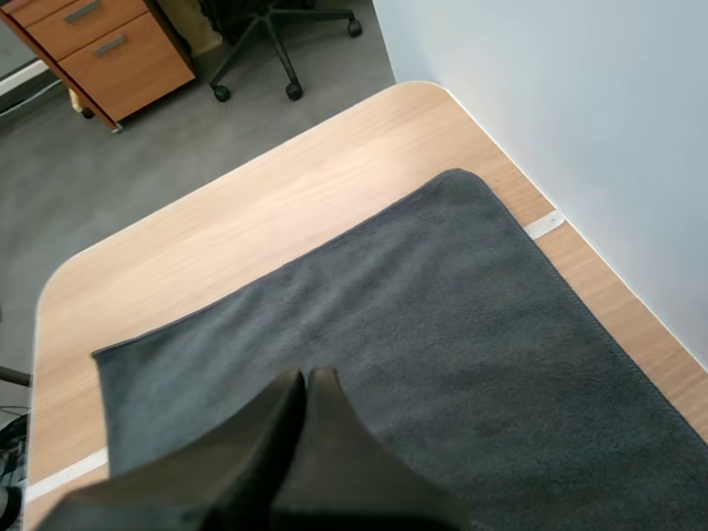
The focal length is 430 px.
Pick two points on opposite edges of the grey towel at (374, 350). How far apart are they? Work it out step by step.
Real size ≈ 38.6 cm
Edge pixels: (103, 350), (621, 350)
Size in the image = 621 − 103 = 518 px
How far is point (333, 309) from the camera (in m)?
0.32
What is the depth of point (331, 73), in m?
1.69
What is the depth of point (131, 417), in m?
0.32
